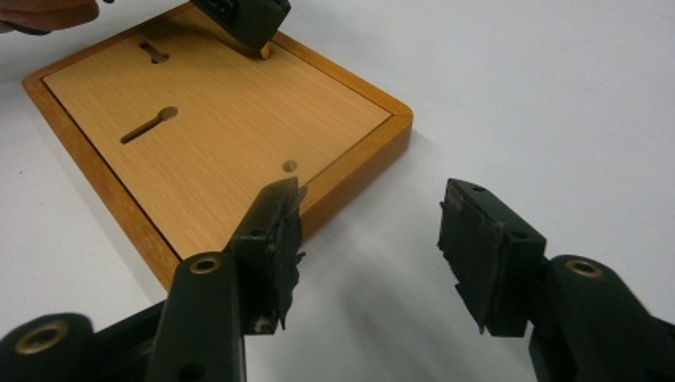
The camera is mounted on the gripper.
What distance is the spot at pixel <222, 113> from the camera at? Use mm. about 157 millimetres
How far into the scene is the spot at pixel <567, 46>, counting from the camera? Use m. about 0.206 metres
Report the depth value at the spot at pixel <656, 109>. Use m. about 0.173 metres
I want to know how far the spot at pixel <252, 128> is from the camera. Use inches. about 6.0 inches
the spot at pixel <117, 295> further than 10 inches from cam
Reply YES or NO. NO
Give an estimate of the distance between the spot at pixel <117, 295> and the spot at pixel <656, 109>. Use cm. about 26.3 centimetres
